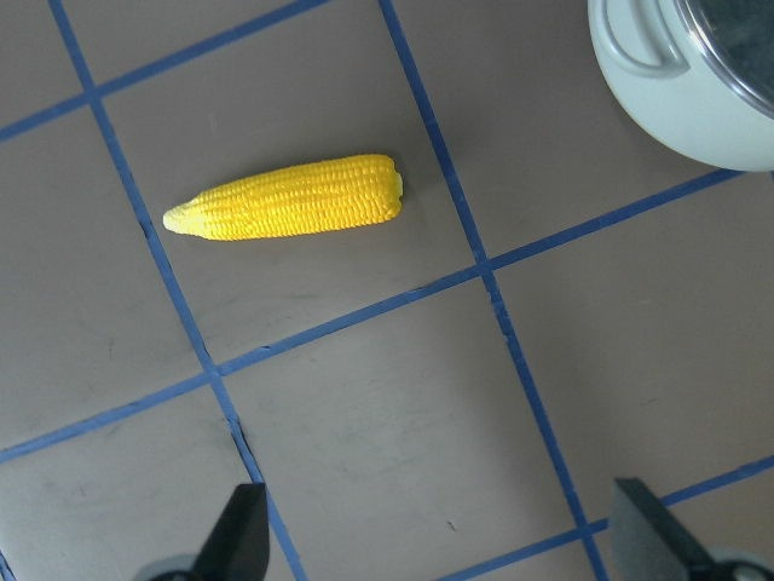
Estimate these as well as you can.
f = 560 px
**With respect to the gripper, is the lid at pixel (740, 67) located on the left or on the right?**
Right.

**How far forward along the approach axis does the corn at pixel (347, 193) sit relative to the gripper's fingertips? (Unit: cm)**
24.7 centimetres.

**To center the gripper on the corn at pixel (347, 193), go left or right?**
Left.

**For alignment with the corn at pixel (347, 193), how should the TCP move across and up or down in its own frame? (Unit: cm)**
Left by 4.3 centimetres, up by 10.2 centimetres.

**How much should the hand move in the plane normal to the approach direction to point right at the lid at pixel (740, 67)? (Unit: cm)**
Right by 17.5 centimetres, up by 16.3 centimetres.

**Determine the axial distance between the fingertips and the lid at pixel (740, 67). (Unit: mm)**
155 millimetres.

